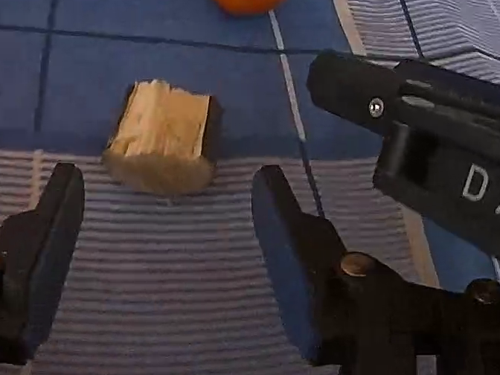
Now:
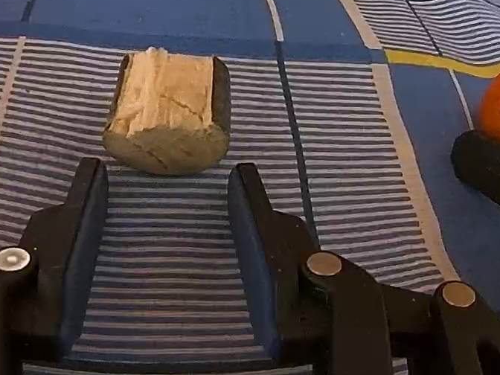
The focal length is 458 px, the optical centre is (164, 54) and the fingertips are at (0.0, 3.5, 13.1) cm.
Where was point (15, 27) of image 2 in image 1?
[29, 137]
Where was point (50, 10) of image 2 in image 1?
[64, 110]
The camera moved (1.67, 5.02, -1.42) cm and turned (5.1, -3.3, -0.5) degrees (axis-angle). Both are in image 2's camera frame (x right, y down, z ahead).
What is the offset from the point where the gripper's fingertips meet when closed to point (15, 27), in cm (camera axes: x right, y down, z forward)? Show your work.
Same point in image 1: (29, 137)
Lens distortion: small
With the camera's turn undone = (29, 137) rotated by (-5.1, 3.3, 0.5) degrees = (54, 177)
Shift in y = 177 − 27 = 150 px
Pixels from centre = 177 − 54 = 123 px
Depth = (focal length × move down − pixels from centre × move ahead) / shift = (458 × 5.02 − 123 × (-1.42)) / 150 = (2299.16 − (-174.66)) / 150 = 2473.82 / 150 = 16.5 cm
Right of the camera ≈ -5.6 cm
Down from the camera ≈ -1.0 cm
From the fingertips = (right, down, depth) − fingertips = (-5.6, -1.0, 16.5) − (0.0, 3.5, 13.1) = (-5.6, -4.5, 3.4) cm
Would closing now pinch that exact spot? no
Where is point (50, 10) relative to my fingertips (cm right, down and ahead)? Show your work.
Same point in image 1: (64, 110)
Lens distortion: small
With the camera's turn undone = (64, 110) rotated by (-5.1, 3.3, 0.5) degrees = (89, 150)
Shift in y = 150 − 10 = 140 px
Pixels from centre = 150 − 54 = 96 px
Depth = (focal length × move down − pixels from centre × move ahead) / shift = (458 × 5.02 − 96 × (-1.42)) / 140 = (2299.16 − (-136.32)) / 140 = 2435.48 / 140 = 17.4 cm
Right of the camera = (x − centre x) × depth / focal length = (50 − 164) × 17.4 / 458 = -4.3 cm
Down from the camera = (y − centre y) × depth / focal length = (10 − 54) × 17.4 / 458 = -1.7 cm
From the fingertips = (right, down, depth) − fingertips = (-4.3, -1.7, 17.4) − (0.0, 3.5, 13.1) = (-4.3, -5.2, 4.3) cm
Would closing now pinch that exact spot? no
